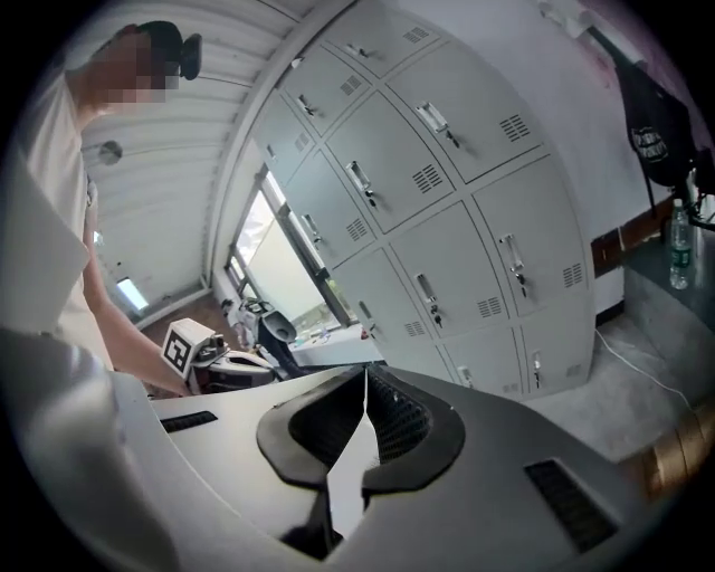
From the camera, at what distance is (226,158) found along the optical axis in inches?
52.35

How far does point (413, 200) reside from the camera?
45.4cm

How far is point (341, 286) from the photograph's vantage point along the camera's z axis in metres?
0.729

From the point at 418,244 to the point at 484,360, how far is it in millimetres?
500

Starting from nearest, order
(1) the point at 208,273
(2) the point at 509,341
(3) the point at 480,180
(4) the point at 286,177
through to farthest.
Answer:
(3) the point at 480,180 < (2) the point at 509,341 < (4) the point at 286,177 < (1) the point at 208,273

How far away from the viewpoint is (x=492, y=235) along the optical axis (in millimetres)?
382

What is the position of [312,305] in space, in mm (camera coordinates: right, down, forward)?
(-642, 284, 2178)

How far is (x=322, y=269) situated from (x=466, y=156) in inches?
62.92

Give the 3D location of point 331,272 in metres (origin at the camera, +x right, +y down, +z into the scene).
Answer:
(-0.128, -0.053, 0.723)

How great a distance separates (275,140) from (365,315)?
922mm

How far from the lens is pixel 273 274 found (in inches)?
93.66

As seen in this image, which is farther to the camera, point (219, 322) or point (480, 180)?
point (219, 322)

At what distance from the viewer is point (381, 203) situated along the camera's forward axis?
1.660ft

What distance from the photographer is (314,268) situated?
1815 millimetres

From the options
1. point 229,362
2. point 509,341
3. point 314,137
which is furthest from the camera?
point 314,137

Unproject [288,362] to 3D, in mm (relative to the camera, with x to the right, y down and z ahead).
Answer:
(-822, 897, 1744)

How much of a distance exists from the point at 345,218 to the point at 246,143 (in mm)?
1848

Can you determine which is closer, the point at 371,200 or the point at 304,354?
the point at 371,200

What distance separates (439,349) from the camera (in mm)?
602

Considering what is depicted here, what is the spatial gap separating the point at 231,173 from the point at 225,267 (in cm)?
242.0

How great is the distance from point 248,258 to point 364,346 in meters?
2.533

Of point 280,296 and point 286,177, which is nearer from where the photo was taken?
point 286,177

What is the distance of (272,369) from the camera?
0.232 meters
